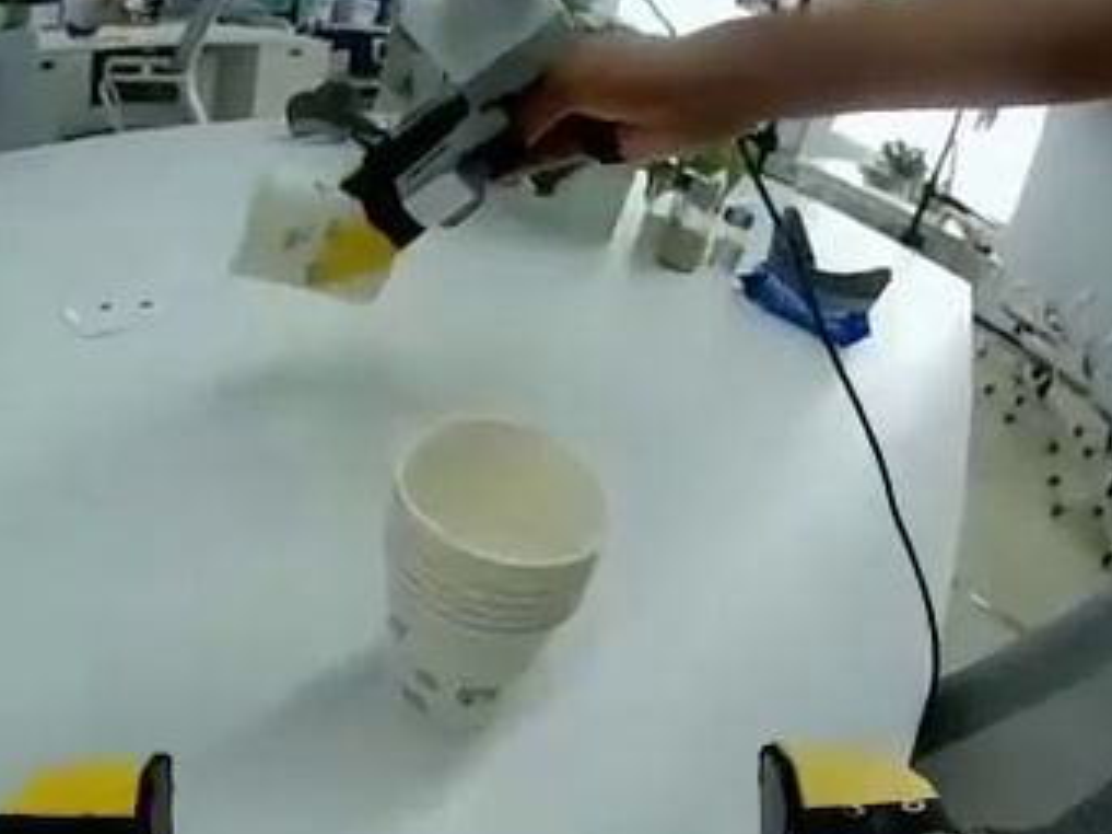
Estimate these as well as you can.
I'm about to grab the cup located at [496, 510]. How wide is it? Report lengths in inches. 2.5
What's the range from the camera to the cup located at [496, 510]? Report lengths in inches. 10.1
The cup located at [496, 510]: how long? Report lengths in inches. 4.5
